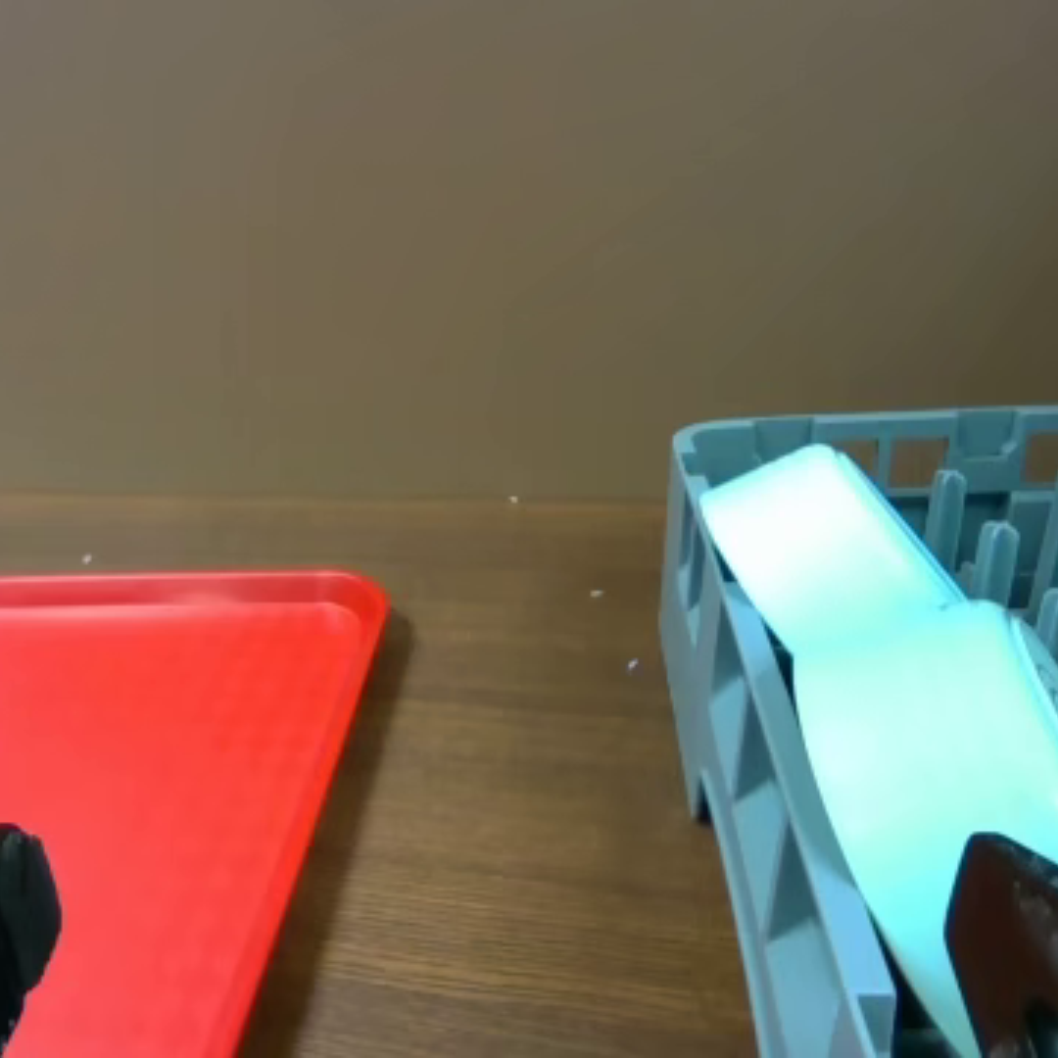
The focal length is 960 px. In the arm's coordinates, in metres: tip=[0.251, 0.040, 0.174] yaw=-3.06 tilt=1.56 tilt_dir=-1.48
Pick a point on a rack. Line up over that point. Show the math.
Rack: pixel (739, 739)
Where the gripper would land: below the picture
Offset right in the picture ≈ 0.063 m
Offset up in the picture ≈ 0.152 m
Picture right, in the arm's axes = (cos(yaw), sin(yaw)) = (cos(-3.06), sin(-3.06)) = (-0.997, -0.082)
Picture up, in the arm's axes = (-sin(yaw), cos(yaw)) = (0.082, -0.997)
Move = offset right × picture right + offset up × picture up = 0.063 × (-0.997, -0.082) + 0.152 × (0.082, -0.997) = (-0.050, -0.157) m
New position = tip + move = (0.251, 0.040) + (-0.050, -0.157) = (0.201, -0.117) m
Distance to move = √((-0.050)² + (-0.157)²) = 0.165 m
Lined up already (within 0.02 m)? 0.165 ≥ 0.02, so no
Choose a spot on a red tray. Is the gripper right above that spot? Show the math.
Red tray: pixel (7, 739)
Where the gripper would land: below the picture
Offset right in the picture ≈ -0.240 m
Offset up in the picture ≈ 0.279 m
Picture right, in the arm's axes = (cos(yaw), sin(yaw)) = (cos(-3.06), sin(-3.06)) = (-0.997, -0.082)
Picture up, in the arm's axes = (-sin(yaw), cos(yaw)) = (0.082, -0.997)
Move = offset right × picture right + offset up × picture up = -0.240 × (-0.997, -0.082) + 0.279 × (0.082, -0.997) = (0.262, -0.258) m
New position = tip + move = (0.251, 0.040) + (0.262, -0.258) = (0.513, -0.218) m
Distance to move = √(0.262² + (-0.258)²) = 0.368 m
Lined up (within 0.02 m)? 0.368 ≥ 0.02, so no
